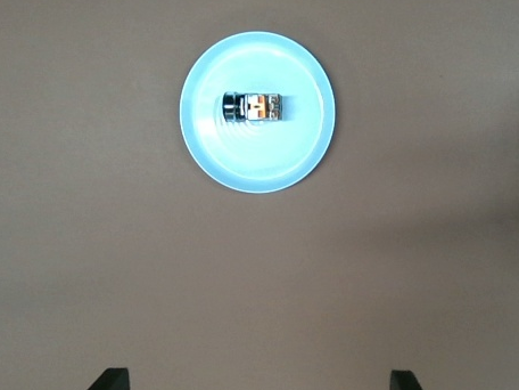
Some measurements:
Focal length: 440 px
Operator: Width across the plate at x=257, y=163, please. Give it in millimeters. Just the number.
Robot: 187
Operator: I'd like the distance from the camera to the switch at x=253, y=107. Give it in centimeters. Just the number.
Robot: 50.5
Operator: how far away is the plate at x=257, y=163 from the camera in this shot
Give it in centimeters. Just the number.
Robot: 54.5
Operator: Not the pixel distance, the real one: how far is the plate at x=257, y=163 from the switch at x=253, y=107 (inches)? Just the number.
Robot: 2.8
